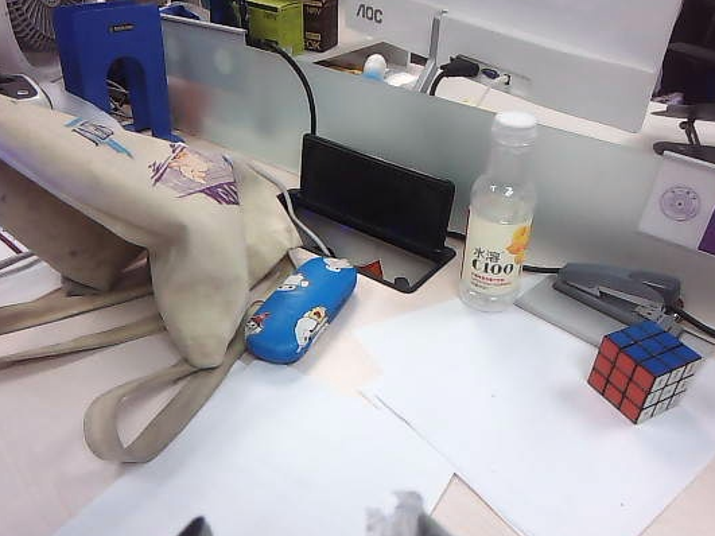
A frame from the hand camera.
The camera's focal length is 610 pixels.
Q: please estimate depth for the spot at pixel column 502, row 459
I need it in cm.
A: 48.7 cm
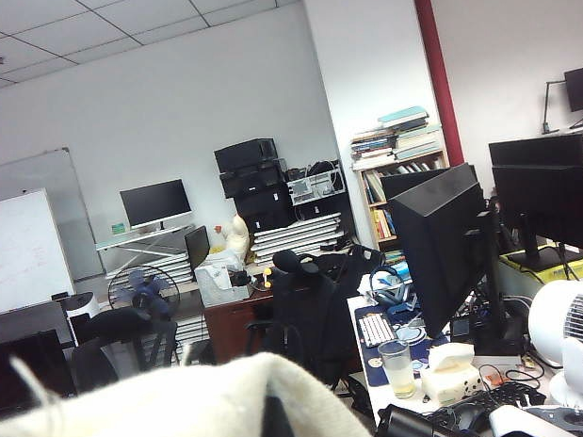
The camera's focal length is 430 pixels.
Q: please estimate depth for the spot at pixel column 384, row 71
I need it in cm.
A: 327.2 cm
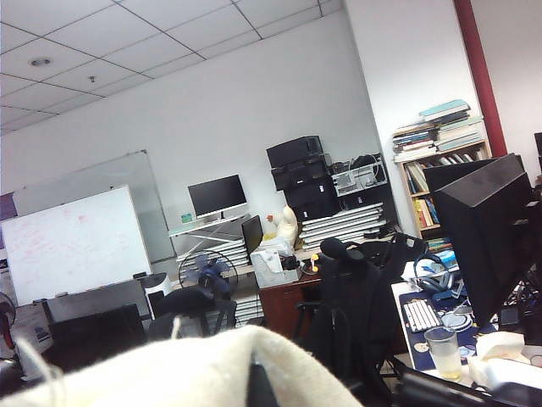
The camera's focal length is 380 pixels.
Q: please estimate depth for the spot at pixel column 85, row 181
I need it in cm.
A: 423.1 cm
